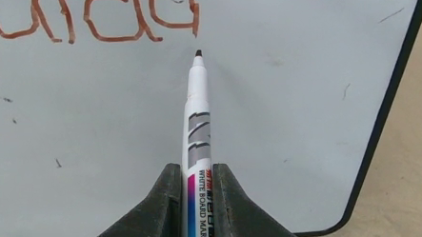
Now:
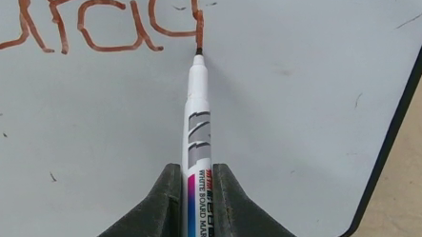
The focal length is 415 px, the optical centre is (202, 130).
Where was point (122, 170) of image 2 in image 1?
[123, 157]
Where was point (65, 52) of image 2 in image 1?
[72, 42]
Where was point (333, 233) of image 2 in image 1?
[326, 224]
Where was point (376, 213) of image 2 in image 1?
[369, 207]
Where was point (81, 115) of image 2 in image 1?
[86, 102]
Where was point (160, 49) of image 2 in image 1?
[159, 39]
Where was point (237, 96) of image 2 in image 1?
[231, 85]
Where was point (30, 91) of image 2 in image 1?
[39, 79]
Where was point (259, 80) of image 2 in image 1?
[252, 70]
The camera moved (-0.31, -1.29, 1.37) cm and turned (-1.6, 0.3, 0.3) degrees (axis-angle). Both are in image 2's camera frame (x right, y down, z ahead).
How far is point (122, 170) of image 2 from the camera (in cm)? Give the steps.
In image 1: (123, 157)
Lens distortion: small
Corrected for the turn = (123, 157) rotated by (1.6, -0.3, -0.3) degrees = (121, 146)
Disparity in y = 146 - 170 = -24 px
Pixels from centre = 146 - 130 = 16 px
Depth = (focal length * move down - pixels from centre * move ahead) / disparity = (415 * (-1.29) - 16 * 1.37) / (-24) = (-535.35 - 21.92) / (-24) = -557.27 / (-24) = 23.2 cm
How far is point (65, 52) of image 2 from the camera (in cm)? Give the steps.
In image 1: (72, 42)
Lens distortion: small
Corrected for the turn = (72, 42) rotated by (1.6, -0.3, -0.3) degrees = (68, 30)
Disparity in y = 30 - 52 = -22 px
Pixels from centre = 30 - 130 = -100 px
Depth = (focal length * move down - pixels from centre * move ahead) / disparity = (415 * (-1.29) - (-100) * 1.37) / (-22) = (-535.35 - (-137)) / (-22) = -398.35 / (-22) = 18.1 cm
